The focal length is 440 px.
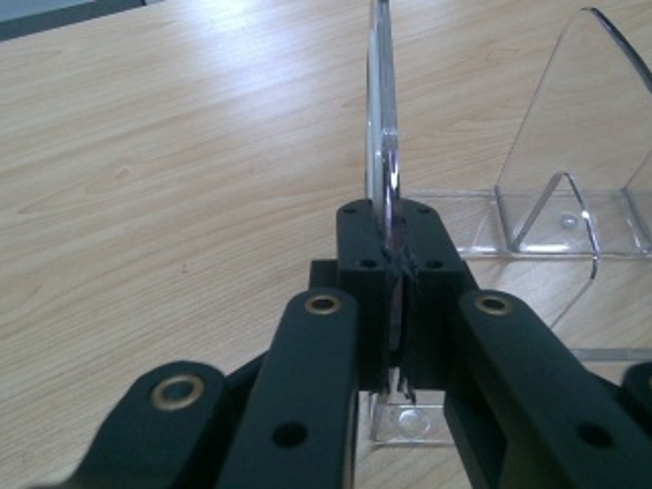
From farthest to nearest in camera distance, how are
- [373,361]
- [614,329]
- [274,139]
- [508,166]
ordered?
1. [274,139]
2. [508,166]
3. [614,329]
4. [373,361]

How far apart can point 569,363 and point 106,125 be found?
1.105 ft

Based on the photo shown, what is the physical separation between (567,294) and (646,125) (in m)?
0.157

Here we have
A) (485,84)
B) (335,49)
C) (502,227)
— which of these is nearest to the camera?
(502,227)

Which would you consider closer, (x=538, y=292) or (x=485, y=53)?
(x=538, y=292)

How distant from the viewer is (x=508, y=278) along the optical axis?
23.3cm

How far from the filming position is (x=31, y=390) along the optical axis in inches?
8.57

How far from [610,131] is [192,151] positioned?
0.283m

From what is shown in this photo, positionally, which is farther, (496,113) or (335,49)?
(335,49)

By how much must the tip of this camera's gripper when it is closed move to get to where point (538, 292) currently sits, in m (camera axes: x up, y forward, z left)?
(-0.030, 0.120, -0.101)

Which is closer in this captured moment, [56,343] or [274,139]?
[56,343]

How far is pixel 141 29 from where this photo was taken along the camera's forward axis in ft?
1.275

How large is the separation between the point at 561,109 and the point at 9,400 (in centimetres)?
37.0

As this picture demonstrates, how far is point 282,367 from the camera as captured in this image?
6.4 cm

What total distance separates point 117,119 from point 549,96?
1.026 feet

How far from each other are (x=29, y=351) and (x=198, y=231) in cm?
10.2

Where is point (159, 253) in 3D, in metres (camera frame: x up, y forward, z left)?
(-0.005, 0.257, 0.093)

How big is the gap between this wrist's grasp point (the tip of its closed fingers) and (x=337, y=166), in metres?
0.184

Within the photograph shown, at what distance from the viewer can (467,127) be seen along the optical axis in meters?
0.299

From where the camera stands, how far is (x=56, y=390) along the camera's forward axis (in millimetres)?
217

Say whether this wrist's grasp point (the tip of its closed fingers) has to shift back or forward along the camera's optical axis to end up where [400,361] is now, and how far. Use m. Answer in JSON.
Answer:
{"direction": "back", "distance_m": 0.018}

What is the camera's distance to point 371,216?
0.115 m

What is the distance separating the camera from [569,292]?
8.90 inches

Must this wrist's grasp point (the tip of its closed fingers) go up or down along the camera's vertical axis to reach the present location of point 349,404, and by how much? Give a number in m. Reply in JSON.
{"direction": "down", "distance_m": 0.025}

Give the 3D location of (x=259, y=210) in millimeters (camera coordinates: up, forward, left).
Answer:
(20, 269, 39)

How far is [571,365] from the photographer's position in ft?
0.200

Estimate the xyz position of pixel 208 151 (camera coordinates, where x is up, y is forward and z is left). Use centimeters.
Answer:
(6.2, 30.0, 7.7)
